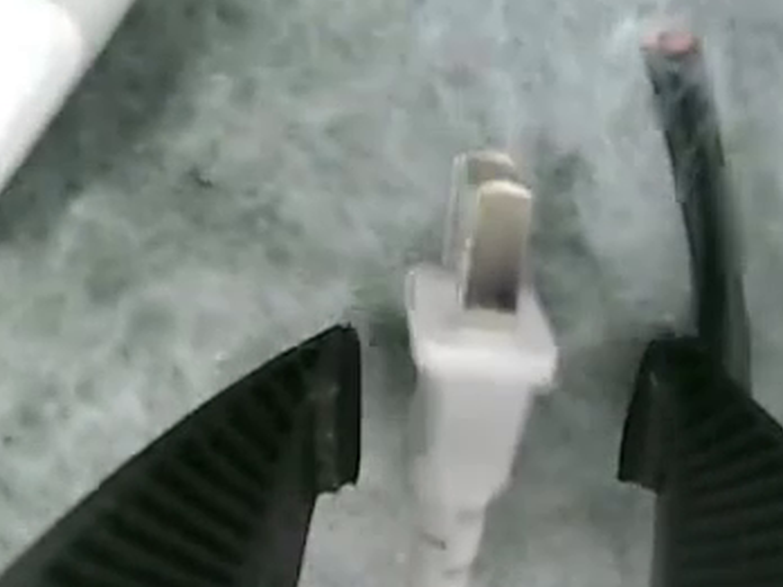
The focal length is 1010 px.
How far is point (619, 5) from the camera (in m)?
0.11
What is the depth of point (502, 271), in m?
0.12
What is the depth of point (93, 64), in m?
0.12
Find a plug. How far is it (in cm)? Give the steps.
Location: (478, 318)
Edge pixels: (415, 389), (547, 389)
Apparent span = 547 - 415 = 132 px
Physical span ~ 1.6 cm
Distance = focal length * physical span / apparent span = 1010 * 1.6 / 132 = 12.2 cm
